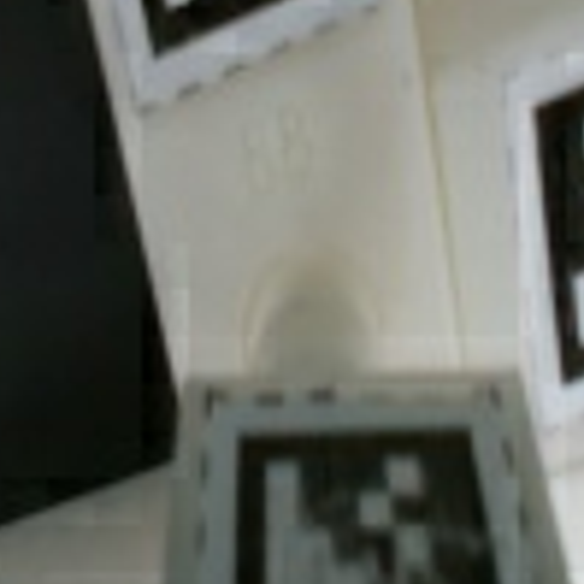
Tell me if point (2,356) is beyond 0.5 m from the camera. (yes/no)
no
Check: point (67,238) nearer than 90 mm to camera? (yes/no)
no
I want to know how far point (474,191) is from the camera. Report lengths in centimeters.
9.7 cm
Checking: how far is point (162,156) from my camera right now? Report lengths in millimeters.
95 mm
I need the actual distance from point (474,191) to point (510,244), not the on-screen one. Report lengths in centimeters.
0.5 cm
